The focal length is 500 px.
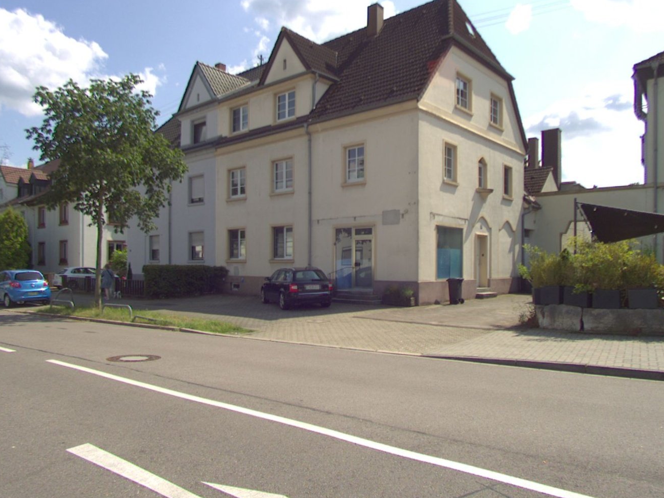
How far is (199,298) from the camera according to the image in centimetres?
2364

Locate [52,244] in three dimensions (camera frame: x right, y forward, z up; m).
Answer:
(-22.56, 39.84, 0.35)

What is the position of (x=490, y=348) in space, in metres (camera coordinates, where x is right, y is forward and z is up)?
(3.01, 9.71, -1.85)

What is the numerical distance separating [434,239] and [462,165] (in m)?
3.79

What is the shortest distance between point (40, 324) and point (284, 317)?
23.2ft

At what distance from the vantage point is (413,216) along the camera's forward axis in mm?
18297

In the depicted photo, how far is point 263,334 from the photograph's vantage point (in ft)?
39.8

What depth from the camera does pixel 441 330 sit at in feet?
41.0

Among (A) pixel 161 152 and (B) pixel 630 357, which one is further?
(A) pixel 161 152

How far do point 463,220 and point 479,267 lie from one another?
2925 mm

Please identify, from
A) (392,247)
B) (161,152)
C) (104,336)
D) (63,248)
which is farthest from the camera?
(63,248)

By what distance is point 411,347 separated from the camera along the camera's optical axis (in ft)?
32.8

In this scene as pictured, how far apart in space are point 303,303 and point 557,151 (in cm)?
2722

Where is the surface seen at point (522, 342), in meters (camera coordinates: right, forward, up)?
(3.83, 10.30, -1.83)

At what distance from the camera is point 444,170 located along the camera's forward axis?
19714 millimetres

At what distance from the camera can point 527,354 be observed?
8.84 meters

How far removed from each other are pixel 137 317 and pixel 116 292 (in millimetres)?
10027

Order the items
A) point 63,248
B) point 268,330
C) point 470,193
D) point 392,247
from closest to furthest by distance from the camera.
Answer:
point 268,330 → point 392,247 → point 470,193 → point 63,248

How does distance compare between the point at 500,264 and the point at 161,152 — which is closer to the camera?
the point at 161,152

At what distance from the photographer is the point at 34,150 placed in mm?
16040

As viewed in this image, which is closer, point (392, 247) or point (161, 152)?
point (161, 152)

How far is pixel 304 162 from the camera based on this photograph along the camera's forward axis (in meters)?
21.8

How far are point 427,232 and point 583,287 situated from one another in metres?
7.83
